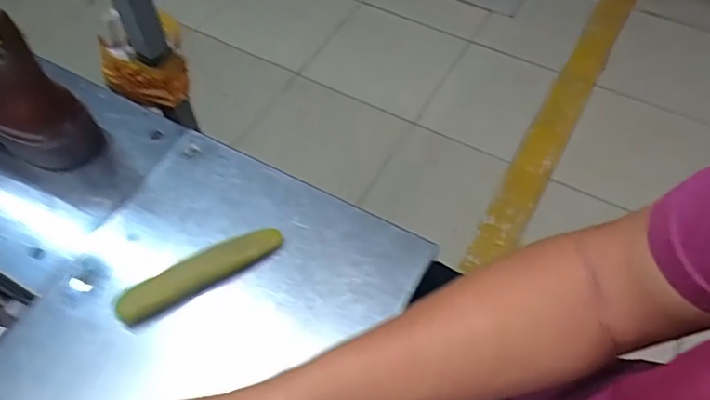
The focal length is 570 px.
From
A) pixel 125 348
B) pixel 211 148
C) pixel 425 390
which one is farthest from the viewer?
pixel 211 148

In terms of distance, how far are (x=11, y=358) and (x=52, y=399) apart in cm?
5.5

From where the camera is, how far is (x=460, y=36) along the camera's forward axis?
174.6cm

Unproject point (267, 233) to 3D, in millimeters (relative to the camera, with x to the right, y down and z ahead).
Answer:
(-83, 32, 540)

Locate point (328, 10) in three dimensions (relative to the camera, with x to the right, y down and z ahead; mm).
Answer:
(-90, -644, 1937)

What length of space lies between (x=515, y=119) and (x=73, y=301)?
161.2cm

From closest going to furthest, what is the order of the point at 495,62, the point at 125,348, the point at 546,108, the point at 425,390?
the point at 425,390, the point at 125,348, the point at 546,108, the point at 495,62

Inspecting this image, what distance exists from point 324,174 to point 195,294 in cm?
126.6

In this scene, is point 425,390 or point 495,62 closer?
point 425,390

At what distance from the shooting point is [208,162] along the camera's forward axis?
60.0 cm

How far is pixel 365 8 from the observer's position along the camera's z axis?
1.86 meters

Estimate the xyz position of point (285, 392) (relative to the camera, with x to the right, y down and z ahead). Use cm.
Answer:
(-3.9, 10.8, 32.1)

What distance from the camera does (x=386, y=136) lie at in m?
1.68

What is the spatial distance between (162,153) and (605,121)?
1411mm

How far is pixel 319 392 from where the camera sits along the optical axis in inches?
12.75

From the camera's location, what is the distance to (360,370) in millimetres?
336

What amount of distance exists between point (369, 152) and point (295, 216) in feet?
3.85

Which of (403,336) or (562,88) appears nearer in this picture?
(403,336)

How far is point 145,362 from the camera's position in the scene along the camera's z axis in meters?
0.50

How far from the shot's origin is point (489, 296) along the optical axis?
36.2cm

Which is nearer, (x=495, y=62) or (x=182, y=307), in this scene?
(x=182, y=307)

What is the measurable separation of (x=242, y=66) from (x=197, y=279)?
3.980 feet

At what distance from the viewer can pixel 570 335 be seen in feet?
1.15
